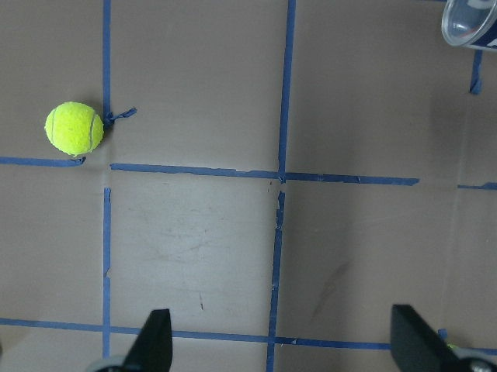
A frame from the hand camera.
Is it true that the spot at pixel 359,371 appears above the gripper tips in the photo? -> No.
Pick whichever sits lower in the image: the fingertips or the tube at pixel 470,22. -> The fingertips are lower in the image.
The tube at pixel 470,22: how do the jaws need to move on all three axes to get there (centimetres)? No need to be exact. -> Roughly 23 cm right, 22 cm up and 26 cm forward.
